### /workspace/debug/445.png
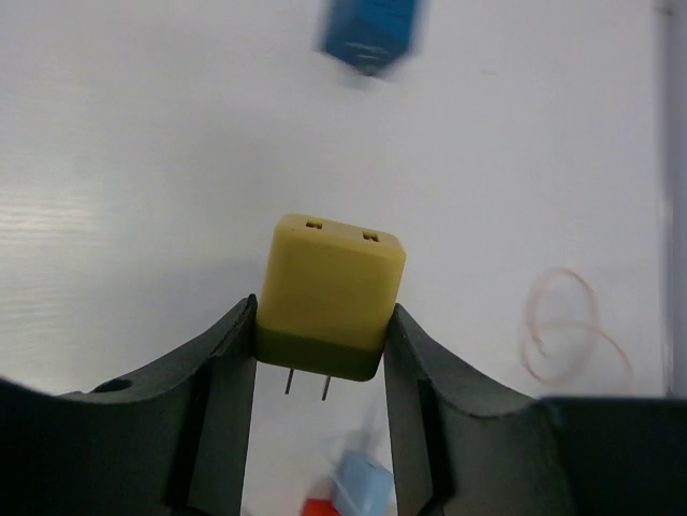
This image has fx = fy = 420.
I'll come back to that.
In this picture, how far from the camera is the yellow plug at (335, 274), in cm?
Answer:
12.2
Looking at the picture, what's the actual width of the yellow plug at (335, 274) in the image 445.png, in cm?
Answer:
3.9
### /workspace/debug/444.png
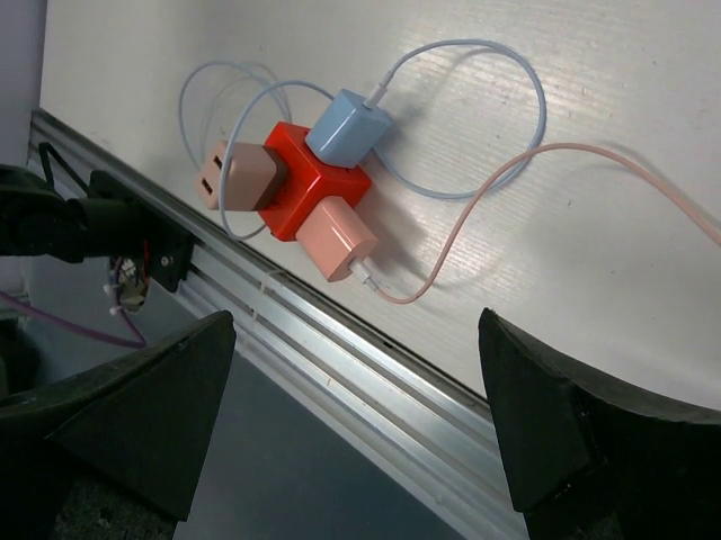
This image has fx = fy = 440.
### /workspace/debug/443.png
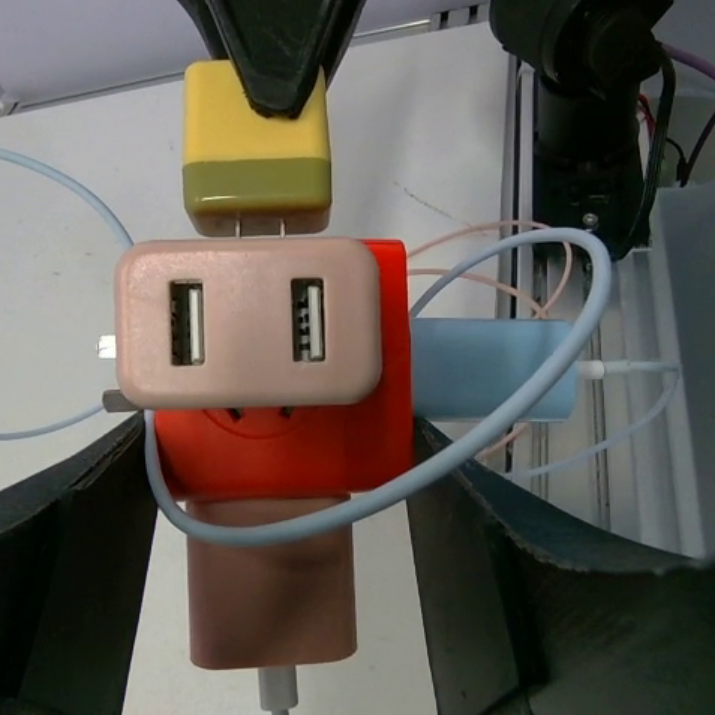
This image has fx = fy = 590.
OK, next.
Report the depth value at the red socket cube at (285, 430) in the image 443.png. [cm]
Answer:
12.6
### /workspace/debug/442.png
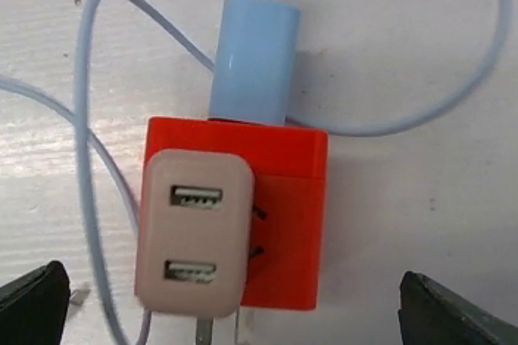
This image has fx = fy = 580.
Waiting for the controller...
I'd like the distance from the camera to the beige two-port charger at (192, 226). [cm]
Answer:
13.8
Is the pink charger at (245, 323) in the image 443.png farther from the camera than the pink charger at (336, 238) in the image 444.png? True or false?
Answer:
false
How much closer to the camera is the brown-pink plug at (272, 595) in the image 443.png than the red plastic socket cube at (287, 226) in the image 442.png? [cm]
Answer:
4.6
